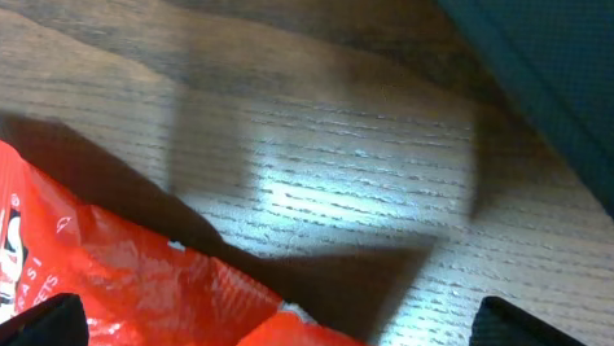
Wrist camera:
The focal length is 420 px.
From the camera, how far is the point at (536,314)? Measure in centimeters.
approx. 12.3 cm

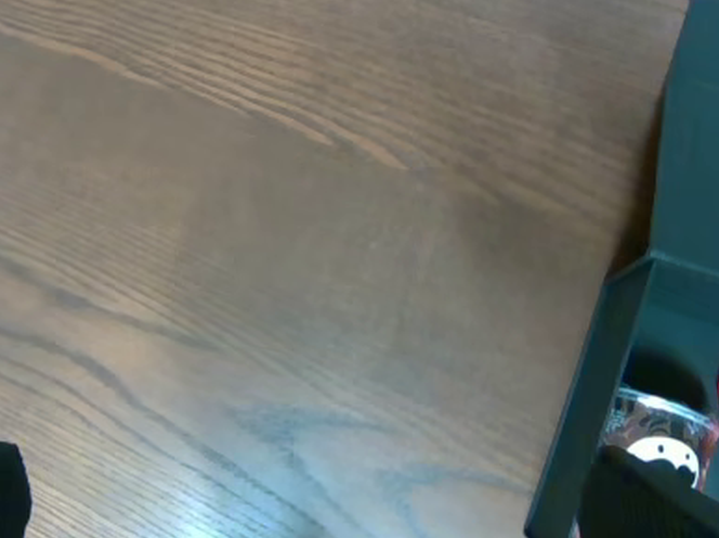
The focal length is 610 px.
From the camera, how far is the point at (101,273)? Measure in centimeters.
approx. 47.0 cm

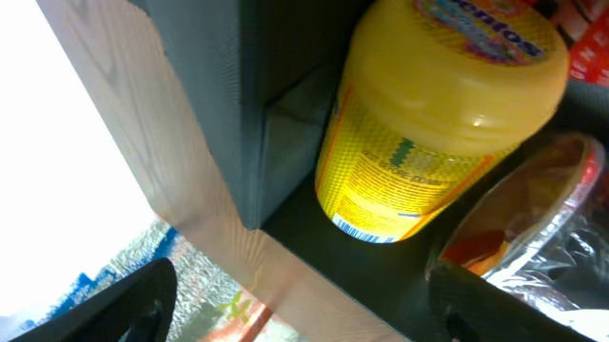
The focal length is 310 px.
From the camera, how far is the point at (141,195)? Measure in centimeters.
approx. 75.3 cm

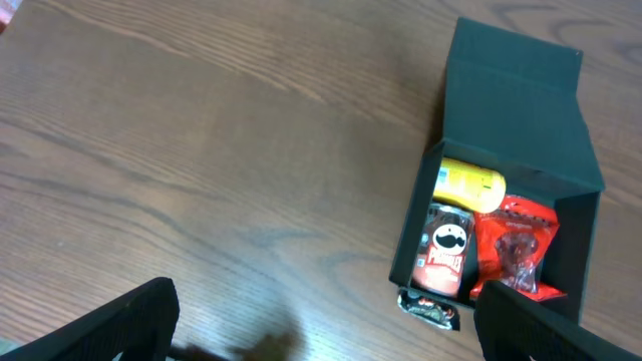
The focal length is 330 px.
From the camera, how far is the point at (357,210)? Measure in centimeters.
approx. 45.7 cm

